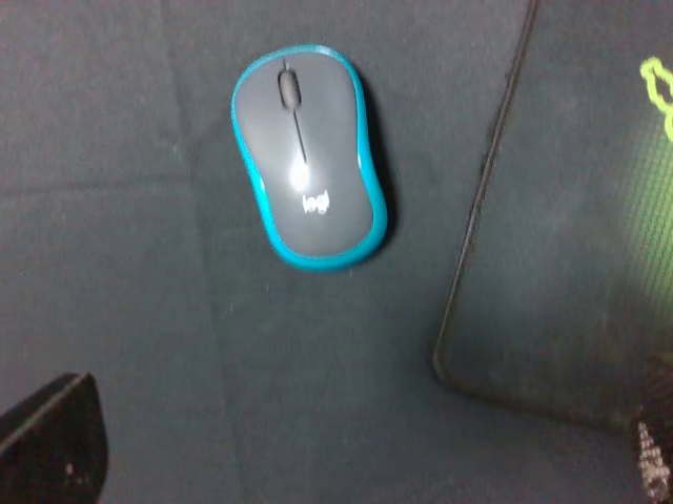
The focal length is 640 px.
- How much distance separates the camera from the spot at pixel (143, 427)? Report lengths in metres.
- Estimated at 0.326 metres.
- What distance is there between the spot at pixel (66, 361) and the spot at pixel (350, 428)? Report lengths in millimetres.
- 146 millimetres or so.
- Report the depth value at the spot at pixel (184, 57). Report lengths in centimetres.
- About 29.9 centimetres.
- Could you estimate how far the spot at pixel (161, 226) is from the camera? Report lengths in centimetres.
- Close to 31.1 centimetres.
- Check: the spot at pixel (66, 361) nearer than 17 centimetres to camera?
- no
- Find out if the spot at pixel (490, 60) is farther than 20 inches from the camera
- no
